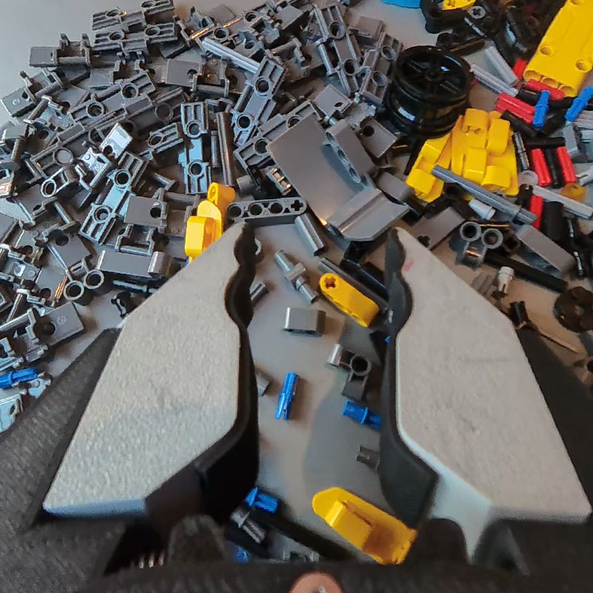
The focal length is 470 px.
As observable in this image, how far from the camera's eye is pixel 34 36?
0.738 feet

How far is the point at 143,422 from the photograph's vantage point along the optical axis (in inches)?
3.02

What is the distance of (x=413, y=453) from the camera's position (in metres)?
0.070

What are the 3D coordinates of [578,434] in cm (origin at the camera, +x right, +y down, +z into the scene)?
(4.4, 2.1, 7.1)

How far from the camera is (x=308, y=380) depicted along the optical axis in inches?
6.69

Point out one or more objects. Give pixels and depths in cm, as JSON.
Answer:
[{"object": "grey block", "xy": [303, 320], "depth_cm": 16.9}, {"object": "blue pin", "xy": [287, 395], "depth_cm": 16.4}, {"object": "black wheel", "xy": [429, 90], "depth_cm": 17.0}, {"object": "small yellow connector", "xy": [347, 298], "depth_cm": 16.9}]

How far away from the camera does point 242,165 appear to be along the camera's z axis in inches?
7.47

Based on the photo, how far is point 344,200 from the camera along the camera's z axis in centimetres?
18.3

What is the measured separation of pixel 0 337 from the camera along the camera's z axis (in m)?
0.171

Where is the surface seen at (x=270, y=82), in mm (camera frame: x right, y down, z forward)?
(-10, -86, 186)

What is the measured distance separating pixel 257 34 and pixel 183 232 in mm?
93

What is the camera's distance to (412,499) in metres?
0.073
